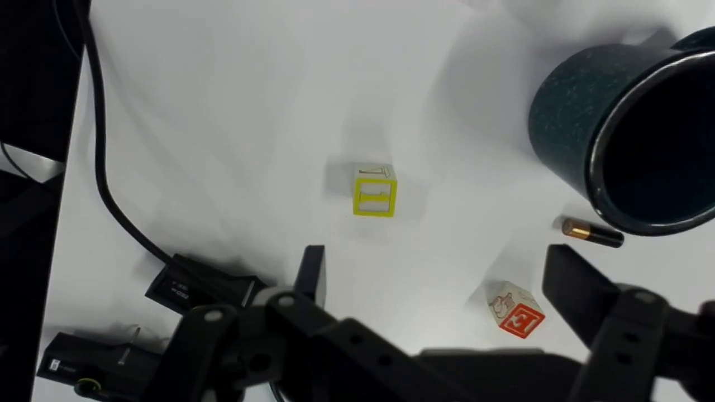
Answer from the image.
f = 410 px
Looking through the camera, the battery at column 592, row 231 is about 13 in away.
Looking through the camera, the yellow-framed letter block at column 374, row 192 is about 12 in away.
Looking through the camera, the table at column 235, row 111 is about 12 in away.
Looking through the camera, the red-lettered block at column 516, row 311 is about 13 in away.
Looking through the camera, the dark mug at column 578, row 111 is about 9 in away.
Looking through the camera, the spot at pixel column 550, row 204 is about 13 in away.
